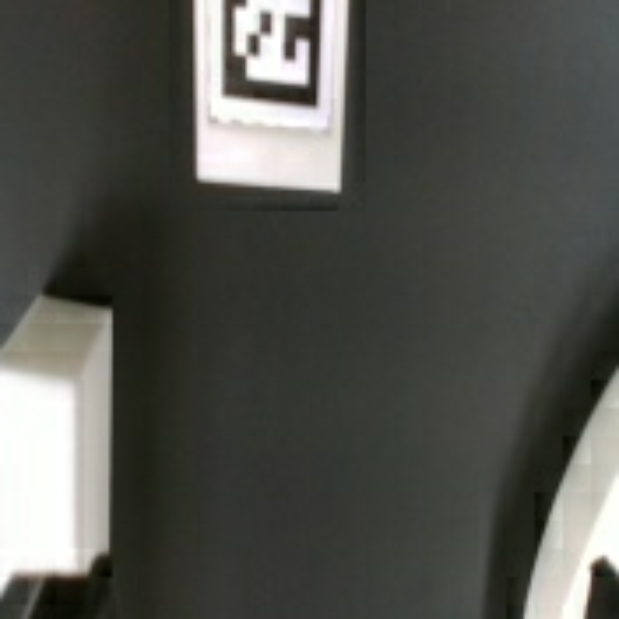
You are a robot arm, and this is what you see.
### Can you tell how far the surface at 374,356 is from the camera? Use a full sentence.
The estimated depth of the surface at 374,356 from the camera is 17.1 centimeters.

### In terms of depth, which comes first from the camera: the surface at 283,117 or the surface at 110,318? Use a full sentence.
Between the surface at 283,117 and the surface at 110,318, the one closer to the camera is the surface at 283,117.

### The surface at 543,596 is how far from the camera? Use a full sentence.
The surface at 543,596 lies at roughly 17.9 centimeters from the camera.

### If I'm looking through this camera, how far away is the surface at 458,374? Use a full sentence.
From where the picture was taken, the surface at 458,374 is about 17.3 centimeters away.

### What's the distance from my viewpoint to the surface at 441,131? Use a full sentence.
Seen from the camera, the surface at 441,131 lies at a depth of 15.9 centimeters.

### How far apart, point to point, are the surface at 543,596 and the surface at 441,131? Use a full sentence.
The distance of the surface at 543,596 from the surface at 441,131 is about 9.1 centimeters.

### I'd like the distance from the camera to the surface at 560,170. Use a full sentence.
The range from the camera to the surface at 560,170 is 16.2 centimeters.

